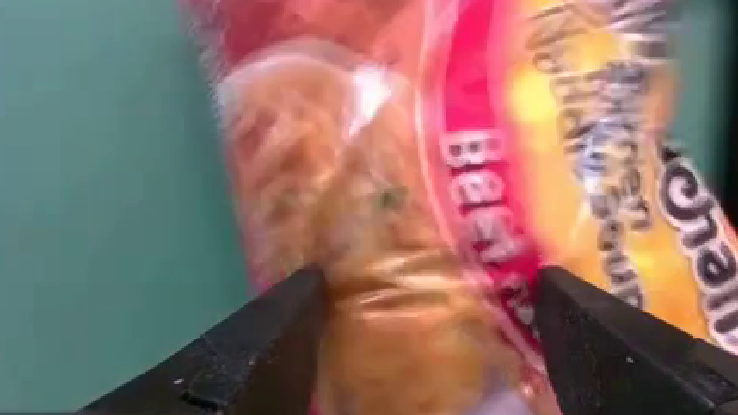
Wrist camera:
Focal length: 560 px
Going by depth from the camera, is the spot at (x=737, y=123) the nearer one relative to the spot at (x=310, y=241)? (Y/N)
N
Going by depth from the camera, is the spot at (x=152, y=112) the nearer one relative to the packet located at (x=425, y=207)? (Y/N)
N
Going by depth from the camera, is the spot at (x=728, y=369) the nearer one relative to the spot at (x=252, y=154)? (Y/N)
Y
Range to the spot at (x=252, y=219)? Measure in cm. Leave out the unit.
10.9
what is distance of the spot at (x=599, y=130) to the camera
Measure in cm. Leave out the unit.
10.8
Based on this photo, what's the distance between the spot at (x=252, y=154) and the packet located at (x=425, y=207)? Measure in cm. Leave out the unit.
3.5
